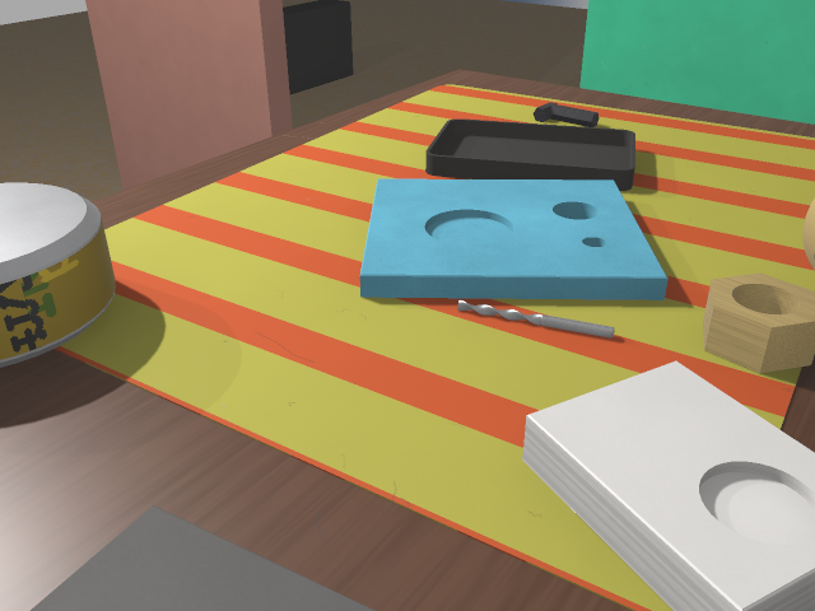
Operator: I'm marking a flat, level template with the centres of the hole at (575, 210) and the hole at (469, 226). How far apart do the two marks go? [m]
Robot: 0.049
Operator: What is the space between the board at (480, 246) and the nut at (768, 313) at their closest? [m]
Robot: 0.018
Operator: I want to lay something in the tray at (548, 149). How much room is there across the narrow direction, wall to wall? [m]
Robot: 0.063
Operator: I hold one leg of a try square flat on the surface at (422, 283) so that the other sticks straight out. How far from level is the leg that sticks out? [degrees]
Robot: 1
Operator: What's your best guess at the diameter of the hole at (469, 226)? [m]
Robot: 0.036
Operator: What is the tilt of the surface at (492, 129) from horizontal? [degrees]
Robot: 89
